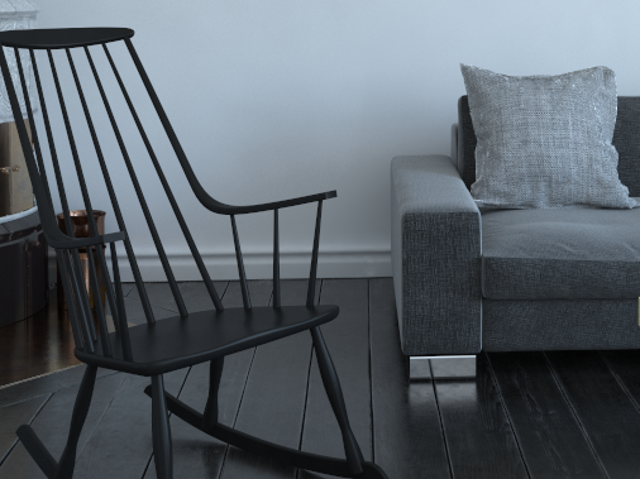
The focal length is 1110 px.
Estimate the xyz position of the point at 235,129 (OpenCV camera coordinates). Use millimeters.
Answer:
(-317, -413, 4238)

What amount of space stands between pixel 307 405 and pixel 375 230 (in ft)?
4.34

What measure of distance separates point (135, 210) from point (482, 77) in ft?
4.77

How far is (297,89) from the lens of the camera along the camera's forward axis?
4196 mm

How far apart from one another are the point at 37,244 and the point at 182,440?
1317mm

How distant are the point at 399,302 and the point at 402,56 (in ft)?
3.88

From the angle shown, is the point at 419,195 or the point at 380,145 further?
the point at 380,145

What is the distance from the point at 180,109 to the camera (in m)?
4.22

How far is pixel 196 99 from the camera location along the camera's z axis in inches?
166

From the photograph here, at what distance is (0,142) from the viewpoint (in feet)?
12.3

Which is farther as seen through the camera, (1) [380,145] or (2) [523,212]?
(1) [380,145]

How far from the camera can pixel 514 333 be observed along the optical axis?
3175 mm

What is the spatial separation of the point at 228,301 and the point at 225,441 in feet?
4.10

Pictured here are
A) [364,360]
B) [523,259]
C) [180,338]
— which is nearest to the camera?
[180,338]

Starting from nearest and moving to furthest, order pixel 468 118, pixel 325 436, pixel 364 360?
pixel 325 436, pixel 364 360, pixel 468 118

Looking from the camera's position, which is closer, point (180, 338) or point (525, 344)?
point (180, 338)

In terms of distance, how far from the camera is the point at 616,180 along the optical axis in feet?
11.5

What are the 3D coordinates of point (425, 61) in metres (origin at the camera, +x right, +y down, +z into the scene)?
(0.39, -0.66, 4.16)

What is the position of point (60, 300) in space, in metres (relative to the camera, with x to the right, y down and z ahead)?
(-0.88, 0.19, 4.03)

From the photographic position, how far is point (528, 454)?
2729mm

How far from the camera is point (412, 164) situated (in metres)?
3.85

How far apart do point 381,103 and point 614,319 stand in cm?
141

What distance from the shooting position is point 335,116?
4213 mm
